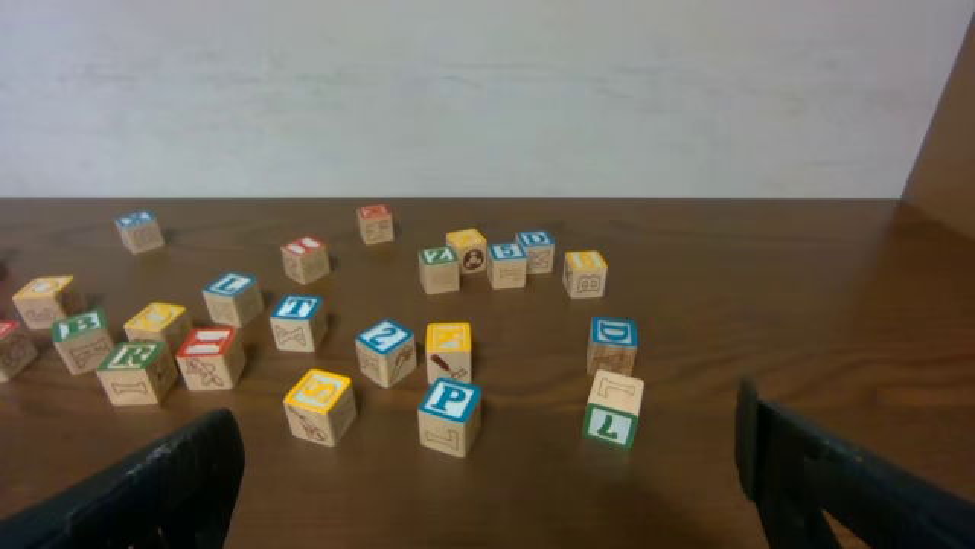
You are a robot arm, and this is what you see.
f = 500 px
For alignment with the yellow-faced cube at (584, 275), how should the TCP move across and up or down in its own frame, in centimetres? right by 8.5cm, then down by 10.8cm
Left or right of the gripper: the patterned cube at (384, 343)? left
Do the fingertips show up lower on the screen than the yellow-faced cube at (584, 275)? yes
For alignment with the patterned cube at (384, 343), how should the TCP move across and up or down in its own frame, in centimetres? left by 6.7cm, then down by 11.1cm
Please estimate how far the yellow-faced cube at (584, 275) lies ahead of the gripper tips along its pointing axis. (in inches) 12.5in
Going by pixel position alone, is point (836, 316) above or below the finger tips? above
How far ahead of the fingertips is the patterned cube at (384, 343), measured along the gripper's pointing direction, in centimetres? 21.1cm
